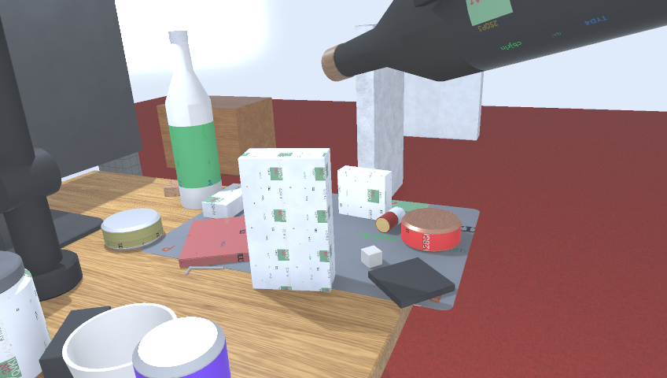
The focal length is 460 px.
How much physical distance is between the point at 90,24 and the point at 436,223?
66.8 cm

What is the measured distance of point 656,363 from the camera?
1.245 meters

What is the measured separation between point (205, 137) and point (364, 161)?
140.5cm

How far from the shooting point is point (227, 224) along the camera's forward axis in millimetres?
720

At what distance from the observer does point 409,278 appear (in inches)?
21.96

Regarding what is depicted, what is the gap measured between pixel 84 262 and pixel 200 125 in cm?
27.7

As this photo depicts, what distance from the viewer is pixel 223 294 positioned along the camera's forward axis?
559 millimetres

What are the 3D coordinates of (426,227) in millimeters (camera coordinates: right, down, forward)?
(128, 53, 631)

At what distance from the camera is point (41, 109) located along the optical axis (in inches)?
28.52

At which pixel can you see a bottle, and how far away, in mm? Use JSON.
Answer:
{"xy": [191, 128], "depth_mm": 770}

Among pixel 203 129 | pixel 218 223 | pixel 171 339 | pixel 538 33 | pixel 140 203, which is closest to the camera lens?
pixel 538 33

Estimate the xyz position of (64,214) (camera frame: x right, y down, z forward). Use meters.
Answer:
(-0.467, 0.044, 0.795)

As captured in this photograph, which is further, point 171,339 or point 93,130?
point 93,130

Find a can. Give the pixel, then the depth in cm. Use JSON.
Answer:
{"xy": [431, 230], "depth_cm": 62.3}

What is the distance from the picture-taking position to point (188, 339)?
0.892 ft

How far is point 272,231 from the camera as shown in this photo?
534 millimetres

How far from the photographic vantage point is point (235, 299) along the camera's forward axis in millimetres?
547

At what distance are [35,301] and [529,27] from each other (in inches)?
18.52

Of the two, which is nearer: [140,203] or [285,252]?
[285,252]

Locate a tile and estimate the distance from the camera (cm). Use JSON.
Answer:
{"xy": [410, 282], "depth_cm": 54.9}

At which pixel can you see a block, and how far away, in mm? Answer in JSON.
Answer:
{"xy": [371, 257], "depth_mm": 597}
